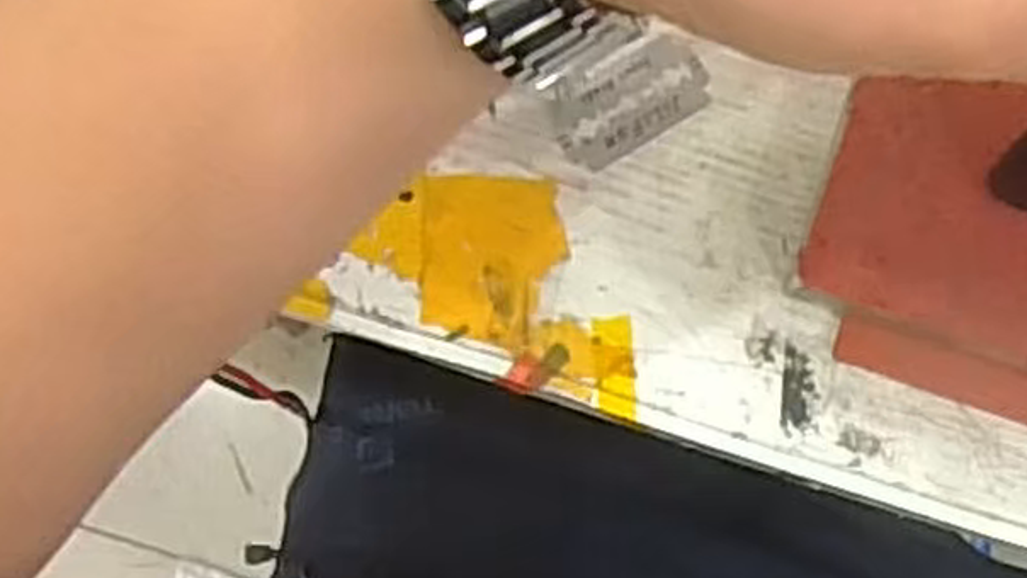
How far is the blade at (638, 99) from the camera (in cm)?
32.4
